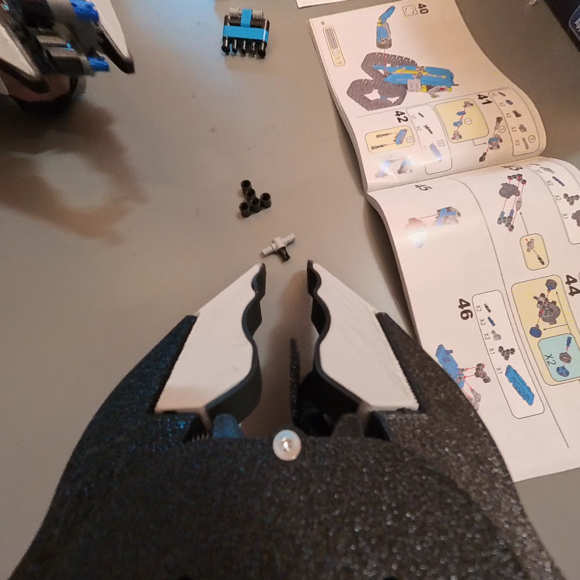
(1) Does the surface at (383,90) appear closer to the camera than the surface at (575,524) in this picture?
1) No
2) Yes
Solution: 1) No
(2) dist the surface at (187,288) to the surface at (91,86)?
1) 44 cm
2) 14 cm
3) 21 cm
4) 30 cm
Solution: 3) 21 cm
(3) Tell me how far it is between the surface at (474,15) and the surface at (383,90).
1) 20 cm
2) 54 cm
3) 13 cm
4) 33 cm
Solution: 3) 13 cm
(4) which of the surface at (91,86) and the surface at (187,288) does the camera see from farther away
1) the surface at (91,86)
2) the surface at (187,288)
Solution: 1) the surface at (91,86)
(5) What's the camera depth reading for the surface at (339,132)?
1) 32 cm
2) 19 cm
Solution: 2) 19 cm
